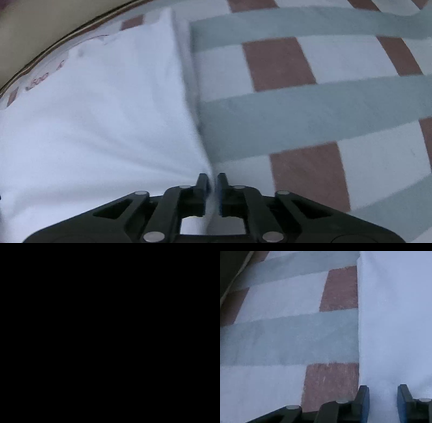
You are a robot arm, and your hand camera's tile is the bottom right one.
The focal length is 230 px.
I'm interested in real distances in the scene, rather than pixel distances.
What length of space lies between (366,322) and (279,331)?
11.5cm

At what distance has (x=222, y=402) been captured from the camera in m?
0.241

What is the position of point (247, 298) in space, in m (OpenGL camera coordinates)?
(-0.117, 0.057, -0.320)

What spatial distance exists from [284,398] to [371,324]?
0.354ft

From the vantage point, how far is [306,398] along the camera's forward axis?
0.662 feet

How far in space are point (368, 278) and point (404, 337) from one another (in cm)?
7.2

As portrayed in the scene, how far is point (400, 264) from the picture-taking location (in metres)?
0.206

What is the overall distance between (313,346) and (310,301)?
6.3cm

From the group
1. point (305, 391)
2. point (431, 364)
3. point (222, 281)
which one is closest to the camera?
point (431, 364)

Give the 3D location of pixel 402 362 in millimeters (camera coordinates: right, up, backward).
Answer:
(55, -19, -158)

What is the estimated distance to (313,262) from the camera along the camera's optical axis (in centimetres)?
30.8

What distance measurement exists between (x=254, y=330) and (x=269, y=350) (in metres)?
0.045

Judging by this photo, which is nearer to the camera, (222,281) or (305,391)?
(305,391)

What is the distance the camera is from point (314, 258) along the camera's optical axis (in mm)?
313

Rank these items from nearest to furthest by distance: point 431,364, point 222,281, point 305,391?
point 431,364 < point 305,391 < point 222,281

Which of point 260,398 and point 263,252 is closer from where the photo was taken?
point 260,398

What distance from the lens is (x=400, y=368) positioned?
15.6 centimetres

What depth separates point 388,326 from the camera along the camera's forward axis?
0.581 ft

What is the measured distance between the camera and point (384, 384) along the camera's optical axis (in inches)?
6.15

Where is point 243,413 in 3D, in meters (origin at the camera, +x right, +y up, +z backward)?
(-0.091, -0.078, -0.222)

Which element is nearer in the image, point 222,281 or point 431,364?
point 431,364

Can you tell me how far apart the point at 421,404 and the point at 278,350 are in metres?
0.179

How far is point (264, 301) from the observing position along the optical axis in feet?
0.985
